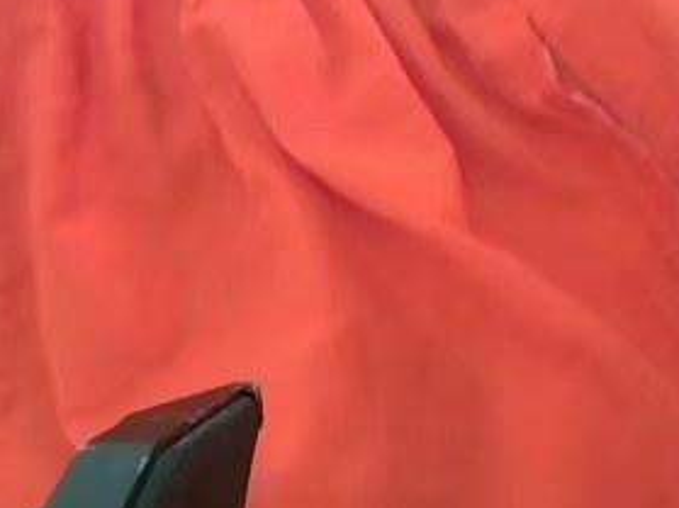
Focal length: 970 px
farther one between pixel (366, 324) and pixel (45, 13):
pixel (45, 13)
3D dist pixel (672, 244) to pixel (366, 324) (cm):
6
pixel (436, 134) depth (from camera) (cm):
21
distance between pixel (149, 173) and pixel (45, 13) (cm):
6
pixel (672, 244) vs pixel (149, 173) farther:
pixel (149, 173)
